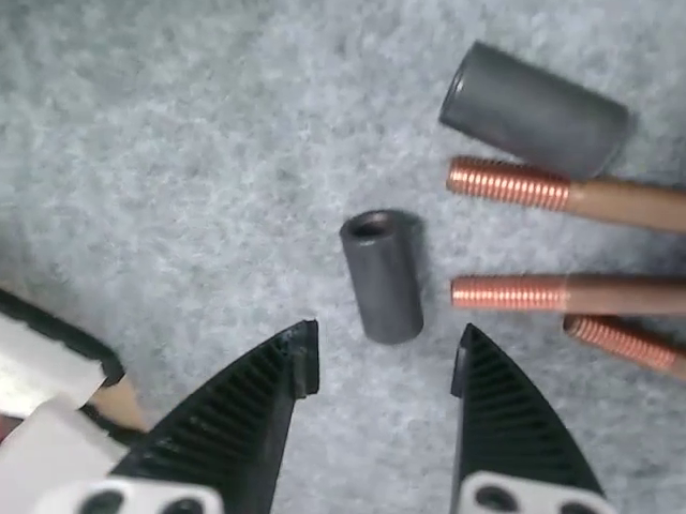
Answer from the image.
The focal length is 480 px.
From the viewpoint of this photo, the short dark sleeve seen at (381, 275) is 5.2 in away.
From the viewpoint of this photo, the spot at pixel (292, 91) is 4.7 in away.
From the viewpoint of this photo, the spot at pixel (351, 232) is 5.2 in away.
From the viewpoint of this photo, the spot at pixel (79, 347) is 7.2 in away.
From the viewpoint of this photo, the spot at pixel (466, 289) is 5.4 in away.
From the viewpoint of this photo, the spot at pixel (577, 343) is 5.6 in away.
